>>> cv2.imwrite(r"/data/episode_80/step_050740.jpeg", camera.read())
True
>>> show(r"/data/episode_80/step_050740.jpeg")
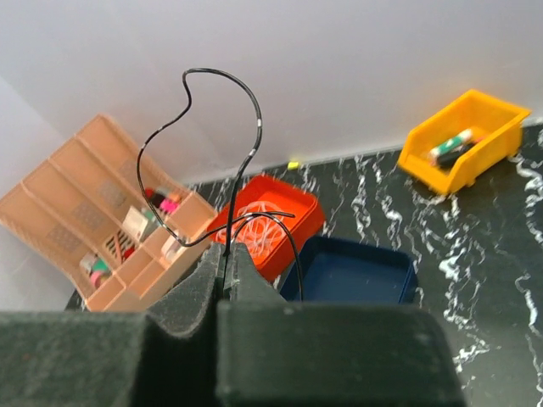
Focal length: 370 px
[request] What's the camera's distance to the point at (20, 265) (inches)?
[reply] around 32.8 inches
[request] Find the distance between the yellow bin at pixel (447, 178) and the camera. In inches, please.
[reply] around 24.9 inches
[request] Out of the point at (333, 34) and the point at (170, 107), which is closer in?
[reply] the point at (333, 34)
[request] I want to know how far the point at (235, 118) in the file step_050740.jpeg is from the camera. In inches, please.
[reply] around 33.2 inches
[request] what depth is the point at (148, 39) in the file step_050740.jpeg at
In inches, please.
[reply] around 28.6 inches
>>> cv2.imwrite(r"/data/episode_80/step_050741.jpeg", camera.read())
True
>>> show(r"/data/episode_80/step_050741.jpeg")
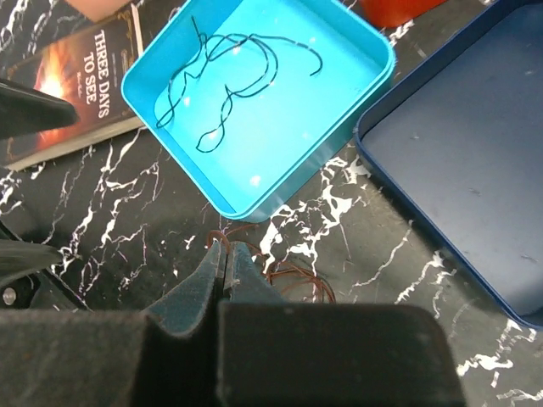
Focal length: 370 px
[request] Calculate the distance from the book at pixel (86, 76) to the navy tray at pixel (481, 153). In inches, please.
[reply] around 16.2 inches
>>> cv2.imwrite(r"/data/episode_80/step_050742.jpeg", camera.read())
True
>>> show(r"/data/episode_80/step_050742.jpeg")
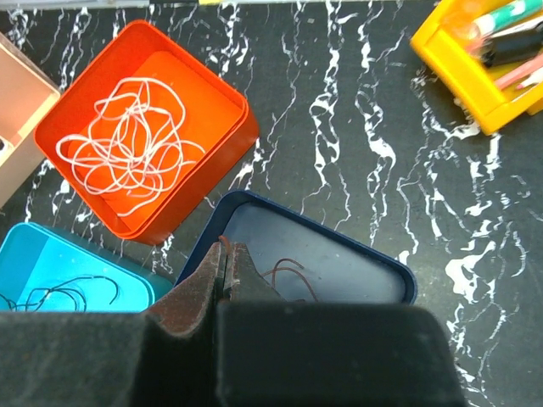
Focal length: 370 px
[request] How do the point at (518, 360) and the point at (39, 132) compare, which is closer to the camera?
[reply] the point at (518, 360)
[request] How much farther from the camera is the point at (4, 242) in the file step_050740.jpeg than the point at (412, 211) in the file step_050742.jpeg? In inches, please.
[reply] 17.7 inches
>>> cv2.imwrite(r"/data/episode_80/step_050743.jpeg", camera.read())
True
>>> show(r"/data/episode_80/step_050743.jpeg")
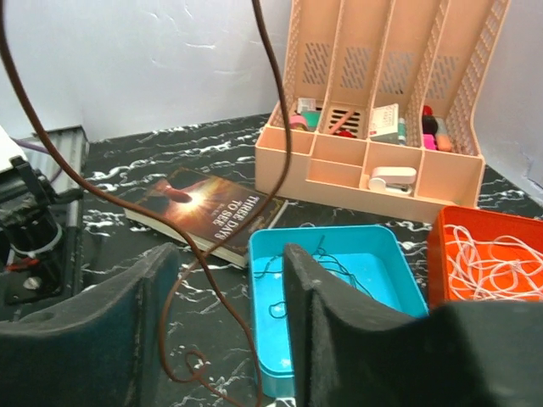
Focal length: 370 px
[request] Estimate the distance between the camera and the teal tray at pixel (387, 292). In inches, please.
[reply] around 18.5 inches
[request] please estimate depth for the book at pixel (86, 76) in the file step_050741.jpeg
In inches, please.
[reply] around 16.4 inches
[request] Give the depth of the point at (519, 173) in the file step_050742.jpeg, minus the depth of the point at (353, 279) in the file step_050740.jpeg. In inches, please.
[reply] -11.0 inches
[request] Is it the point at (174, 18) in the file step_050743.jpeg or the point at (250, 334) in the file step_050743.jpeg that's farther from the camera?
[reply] the point at (174, 18) in the file step_050743.jpeg
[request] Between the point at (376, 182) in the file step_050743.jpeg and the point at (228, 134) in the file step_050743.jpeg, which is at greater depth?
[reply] the point at (228, 134) in the file step_050743.jpeg
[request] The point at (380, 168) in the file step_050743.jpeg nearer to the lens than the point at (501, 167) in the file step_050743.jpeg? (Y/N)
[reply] Y
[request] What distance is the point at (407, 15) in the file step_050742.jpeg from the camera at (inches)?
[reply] around 16.0 inches
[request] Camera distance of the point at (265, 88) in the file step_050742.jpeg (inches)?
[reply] around 16.4 inches
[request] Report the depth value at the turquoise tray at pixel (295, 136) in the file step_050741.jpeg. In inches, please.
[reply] around 13.5 inches
